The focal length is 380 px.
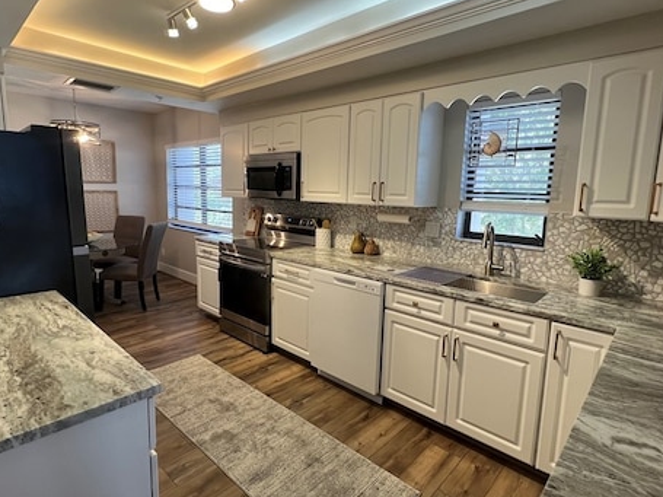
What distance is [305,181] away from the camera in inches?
137

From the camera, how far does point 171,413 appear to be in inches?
99.5

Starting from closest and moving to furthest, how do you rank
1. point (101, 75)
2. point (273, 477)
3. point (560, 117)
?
point (273, 477), point (560, 117), point (101, 75)

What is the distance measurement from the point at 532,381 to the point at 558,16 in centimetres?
184

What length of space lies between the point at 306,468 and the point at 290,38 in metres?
3.03

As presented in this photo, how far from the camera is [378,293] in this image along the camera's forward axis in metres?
2.60

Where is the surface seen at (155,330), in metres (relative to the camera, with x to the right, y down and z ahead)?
(-1.86, 0.85, 3.97)

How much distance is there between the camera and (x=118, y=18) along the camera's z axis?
2.67m

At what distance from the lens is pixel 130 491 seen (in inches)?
43.3

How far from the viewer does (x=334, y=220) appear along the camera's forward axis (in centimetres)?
365

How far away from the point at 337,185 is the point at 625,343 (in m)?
2.21

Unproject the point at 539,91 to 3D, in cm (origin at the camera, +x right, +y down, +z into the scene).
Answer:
(130, -99, 243)

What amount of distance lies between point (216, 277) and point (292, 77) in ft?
7.06

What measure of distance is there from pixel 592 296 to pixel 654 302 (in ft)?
0.96

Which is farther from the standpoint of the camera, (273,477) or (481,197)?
(481,197)

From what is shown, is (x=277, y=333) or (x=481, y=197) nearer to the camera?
(x=481, y=197)

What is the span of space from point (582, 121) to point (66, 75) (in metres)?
3.77

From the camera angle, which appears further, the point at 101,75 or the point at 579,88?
the point at 101,75

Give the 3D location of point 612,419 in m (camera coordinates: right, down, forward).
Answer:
(0.74, 0.45, 1.05)

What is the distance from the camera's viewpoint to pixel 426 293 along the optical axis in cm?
237

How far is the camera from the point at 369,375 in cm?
271

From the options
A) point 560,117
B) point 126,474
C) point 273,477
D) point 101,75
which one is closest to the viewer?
point 126,474

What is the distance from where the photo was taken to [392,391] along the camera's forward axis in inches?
103
